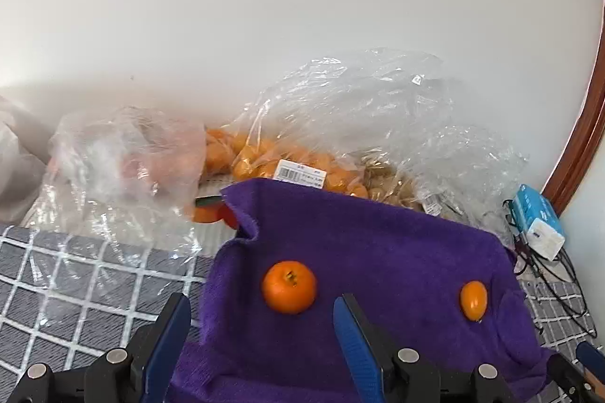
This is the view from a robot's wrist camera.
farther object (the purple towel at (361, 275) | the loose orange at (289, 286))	The purple towel
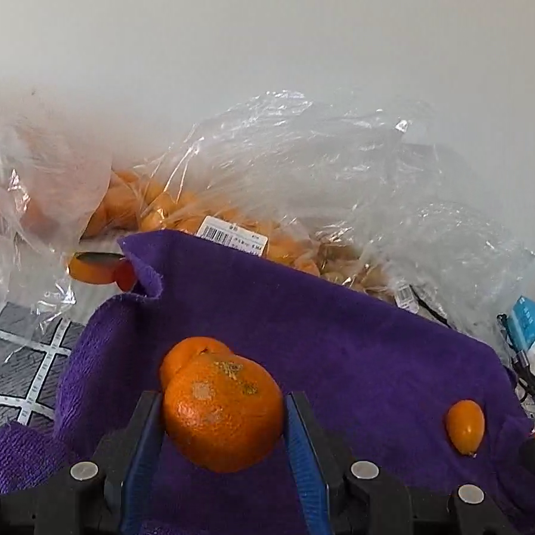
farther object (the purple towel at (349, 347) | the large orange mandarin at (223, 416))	The purple towel
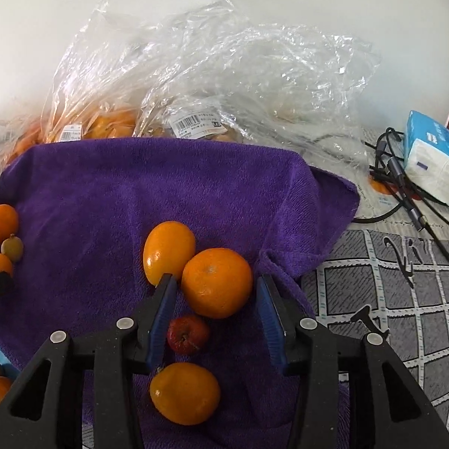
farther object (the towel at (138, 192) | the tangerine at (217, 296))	The towel
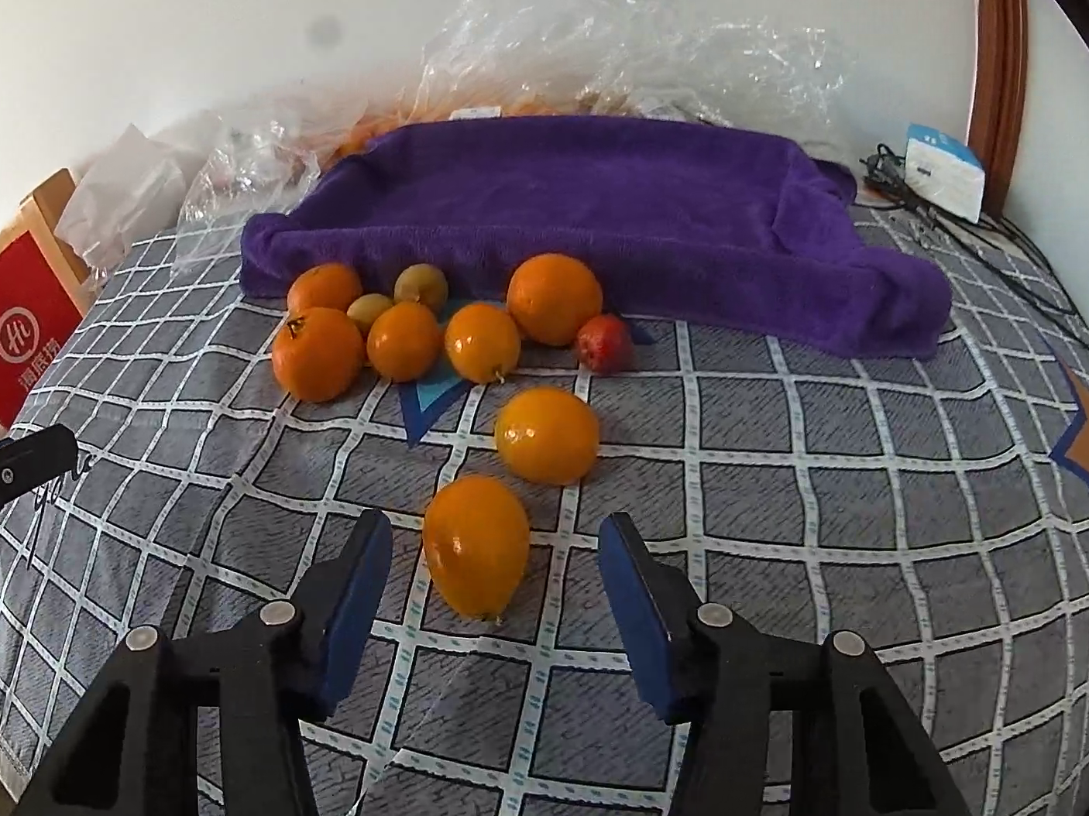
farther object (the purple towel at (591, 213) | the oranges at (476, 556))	The purple towel
